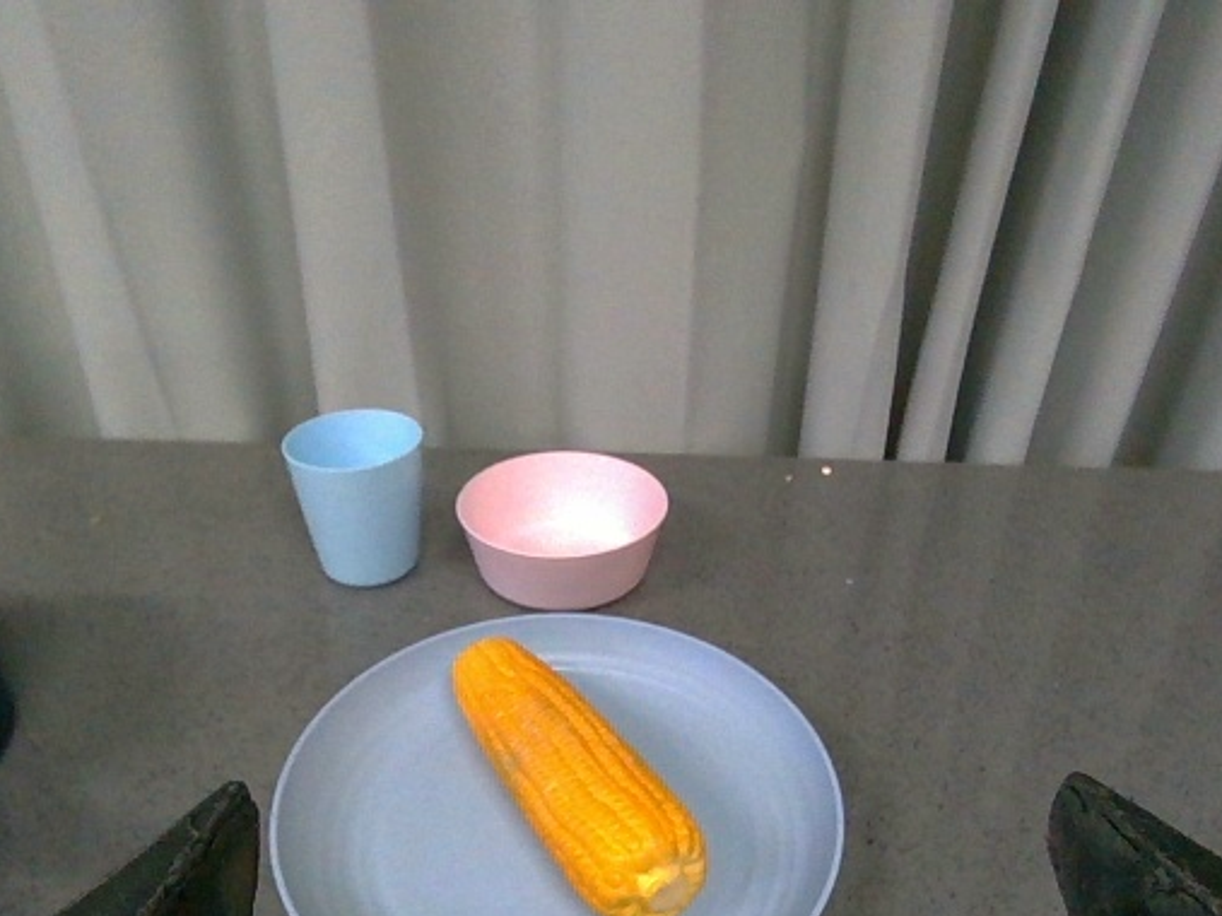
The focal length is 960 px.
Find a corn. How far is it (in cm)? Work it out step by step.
Location: (577, 777)
Opposite edges: (526, 819), (624, 740)
Apparent size = sqrt((624 - 526)^2 + (819 - 740)^2) = 126 px
True size: about 4.8 cm
Distance from the camera = focal length * true size / apparent size = 960 * 4.8 / 126 = 36.6 cm
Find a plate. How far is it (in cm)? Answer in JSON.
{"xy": [403, 890], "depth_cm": 37.3}
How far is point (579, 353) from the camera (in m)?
0.674
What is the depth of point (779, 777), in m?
0.408
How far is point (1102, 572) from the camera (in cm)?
57.7
